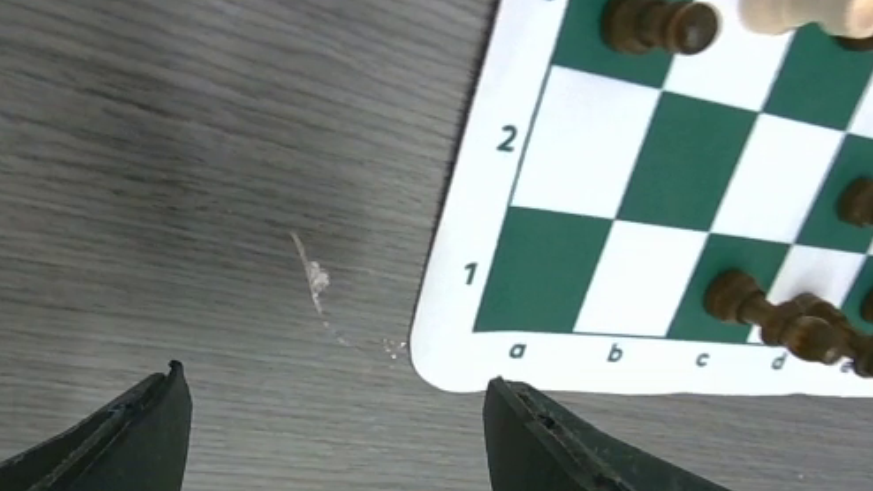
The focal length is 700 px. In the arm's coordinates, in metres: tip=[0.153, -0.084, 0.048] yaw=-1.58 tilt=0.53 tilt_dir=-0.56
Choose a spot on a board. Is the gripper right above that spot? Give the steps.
Board: pixel (619, 181)
Where the gripper would land: (295, 317)
Error right in the image ~ 0.094 m
Error up in the image ~ 0.031 m
Image right, in the arm's axes = (cos(yaw), sin(yaw)) = (cos(-1.58), sin(-1.58)) = (-0.009, -1.000)
Image up, in the arm's axes = (-sin(yaw), cos(yaw)) = (1.000, -0.009)
Move = error right * image right + error up * image up = 0.094 * (-0.009, -1.000) + 0.031 * (1.000, -0.009) = (0.030, -0.094) m
Goal = tip + move = (0.153, -0.084) + (0.030, -0.094) = (0.183, -0.178) m
Length of the move = sqrt(0.030**2 + (-0.094)**2) = 0.099 m
Lined up (within 0.02 m)? 0.099 >= 0.02, so no
